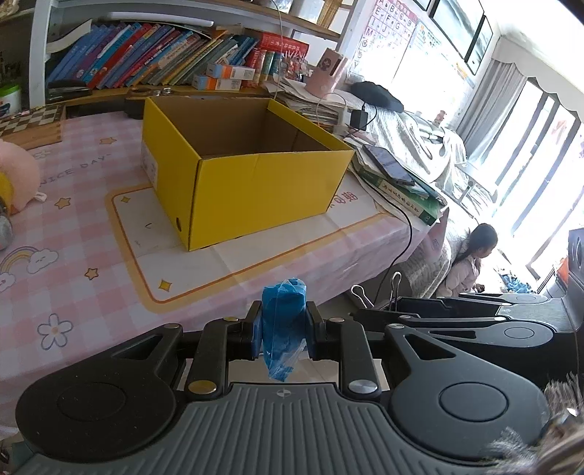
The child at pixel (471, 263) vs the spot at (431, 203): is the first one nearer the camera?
No.
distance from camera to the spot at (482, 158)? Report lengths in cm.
294 cm.
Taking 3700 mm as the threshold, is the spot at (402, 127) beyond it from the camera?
No.
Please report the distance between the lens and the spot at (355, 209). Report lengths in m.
0.49 m.
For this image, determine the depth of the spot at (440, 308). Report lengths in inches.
7 in.
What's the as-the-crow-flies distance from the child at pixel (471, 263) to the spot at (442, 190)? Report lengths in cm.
92 cm.
